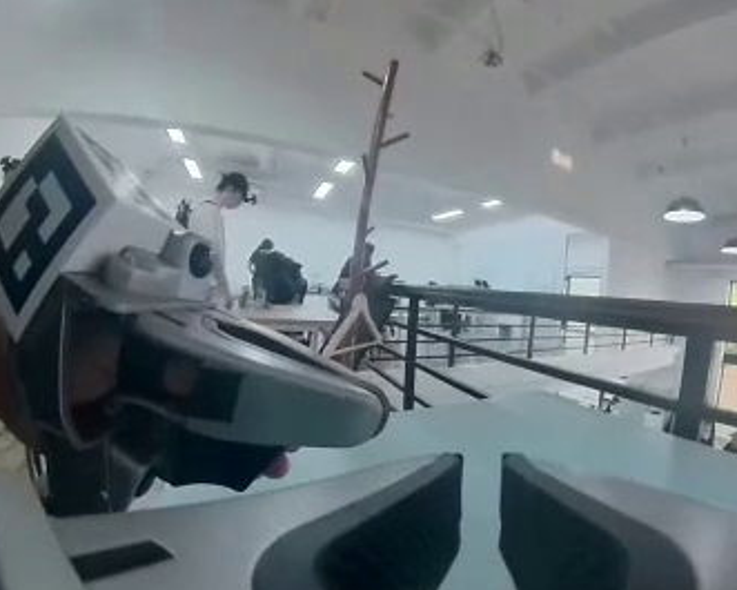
Along the optical axis, point 479,446 is offset behind point 319,435 by 0.4 m.
Of point 272,119 and point 477,1, the more remote from the camera is point 272,119.
In this image, the depth of point 502,143 is roughly 4.0 m.
A straight line from point 477,1 to point 691,94 would be 2.8 m long.
The distance separating point 479,446 and point 502,143 is roughly 4.4 m.
A string stretched from point 272,119 to point 669,101 would measure 4.6 m.
Point 691,94 has a depth from the camera of 2.4 m.
